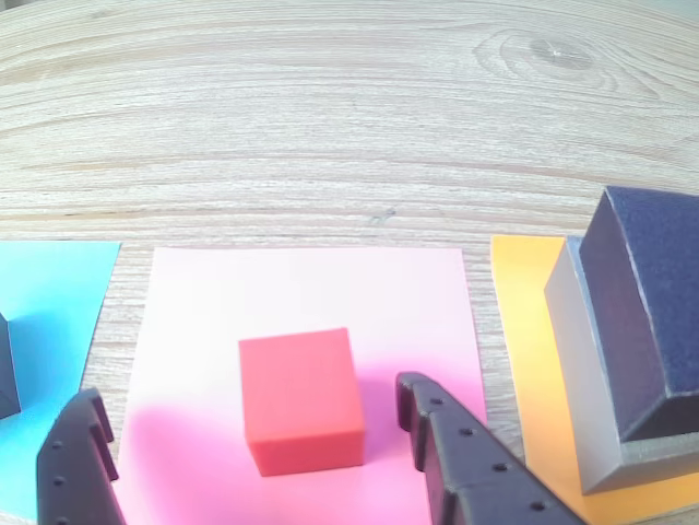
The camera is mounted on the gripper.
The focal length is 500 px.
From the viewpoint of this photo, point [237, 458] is 13.8 centimeters away.
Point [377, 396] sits 15.2 centimeters from the camera.
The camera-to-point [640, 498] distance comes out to 12.2 centimeters.
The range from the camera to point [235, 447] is 14.1 centimeters.
